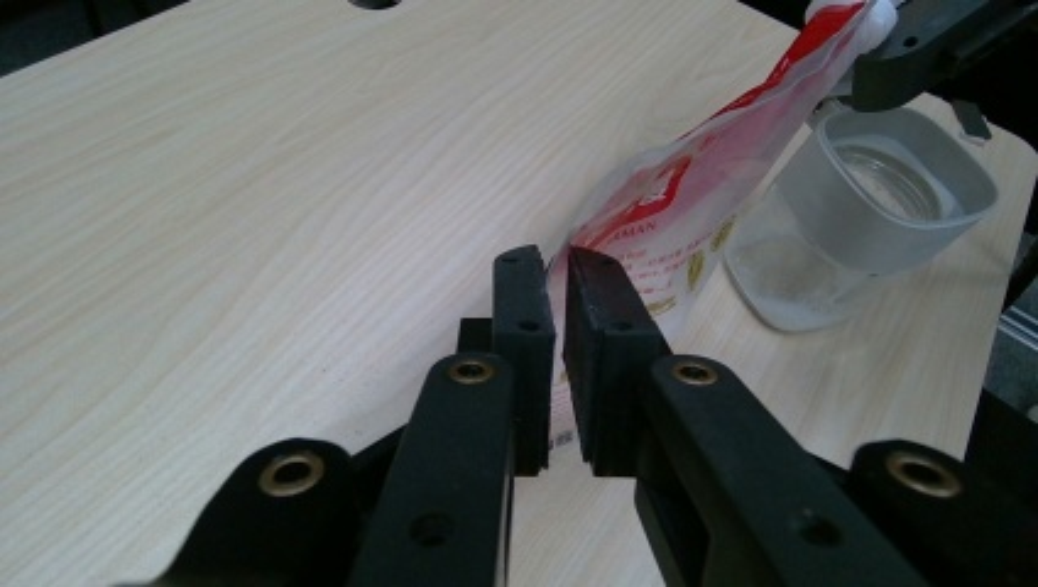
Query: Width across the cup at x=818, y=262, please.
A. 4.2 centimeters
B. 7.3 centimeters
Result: B
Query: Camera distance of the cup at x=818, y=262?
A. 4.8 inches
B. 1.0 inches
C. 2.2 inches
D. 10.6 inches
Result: D
